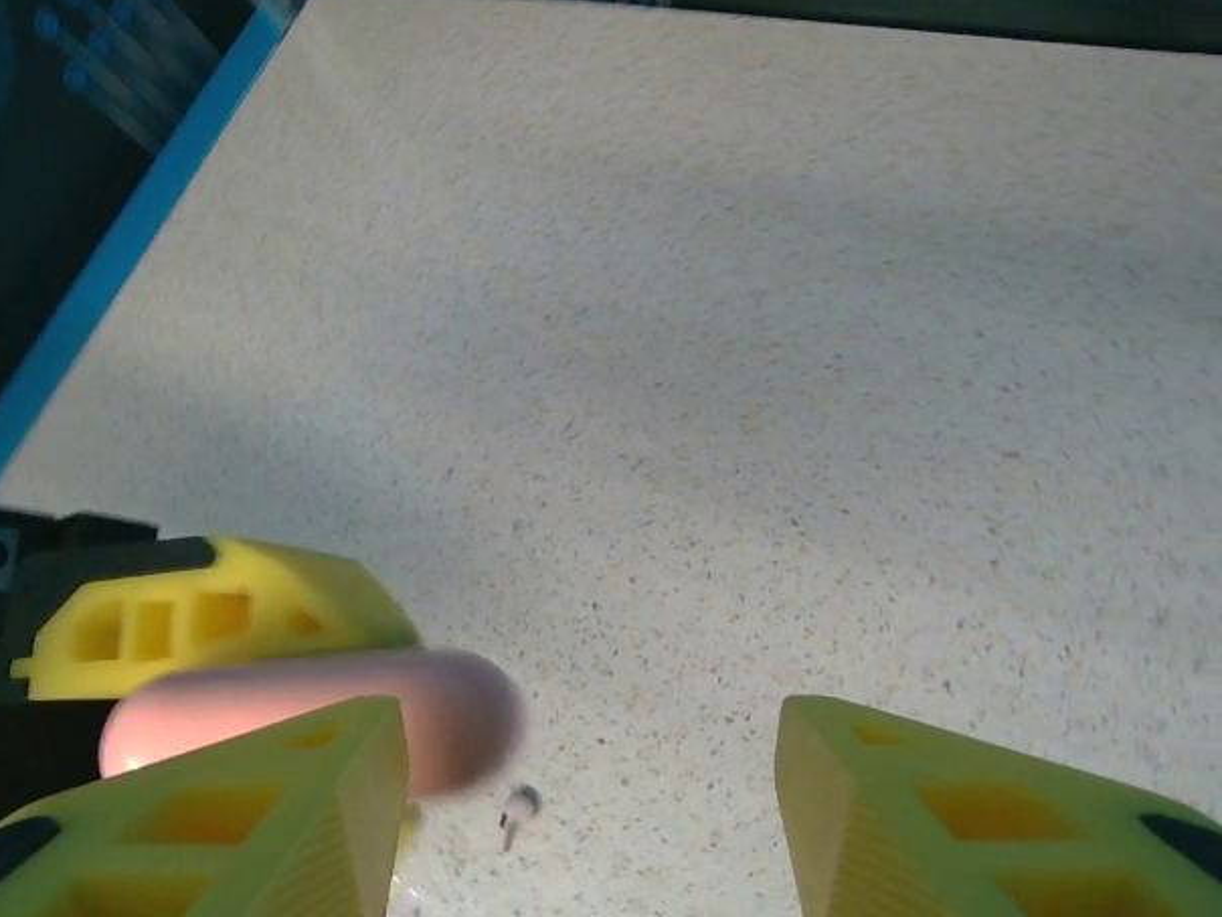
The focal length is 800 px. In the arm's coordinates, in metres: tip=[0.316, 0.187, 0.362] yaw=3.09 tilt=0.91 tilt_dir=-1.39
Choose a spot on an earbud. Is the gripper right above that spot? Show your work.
Earbud: pixel (514, 818)
Spot straight below the gripper: (786, 776)
Gap right in the image ≈ -0.147 m
Gap up in the image ≈ -0.021 m
Image right, in the arm's axes = (cos(yaw), sin(yaw)) = (cos(3.09), sin(3.09)) = (-0.999, 0.052)
Image up, in the arm's axes = (-sin(yaw), cos(yaw)) = (-0.052, -0.999)
Move = gap right × image right + gap up × image up = -0.147 × (-0.999, 0.052) + (-0.021) × (-0.052, -0.999) = (0.148, 0.013) m
Target = tip + move = (0.316, 0.187) + (0.148, 0.013) = (0.464, 0.200) m
Length of the move = √(0.148² + 0.013²) = 0.149 m
Lined up (within 0.02 m)? 0.149 ≥ 0.02, so no
